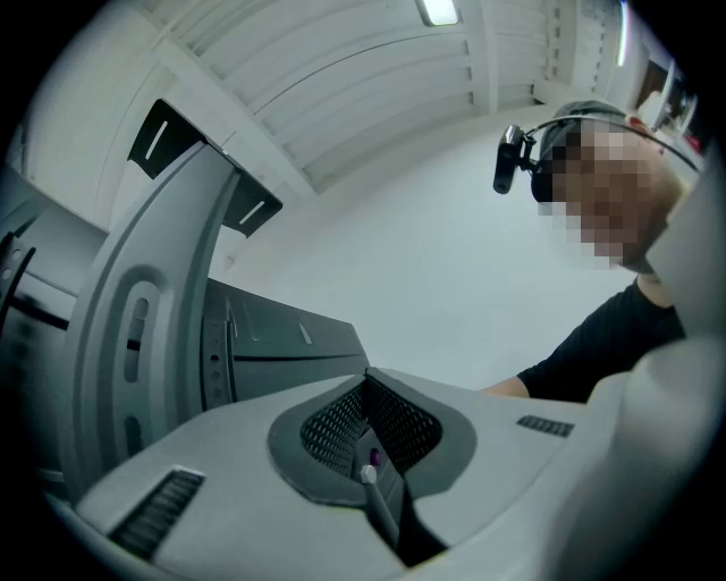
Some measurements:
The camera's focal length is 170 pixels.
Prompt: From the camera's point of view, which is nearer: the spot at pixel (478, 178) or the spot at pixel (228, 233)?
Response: the spot at pixel (478, 178)

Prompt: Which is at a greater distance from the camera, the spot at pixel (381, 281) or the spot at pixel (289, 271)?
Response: the spot at pixel (289, 271)

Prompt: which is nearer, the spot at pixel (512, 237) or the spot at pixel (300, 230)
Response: the spot at pixel (512, 237)

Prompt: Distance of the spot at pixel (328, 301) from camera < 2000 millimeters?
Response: yes

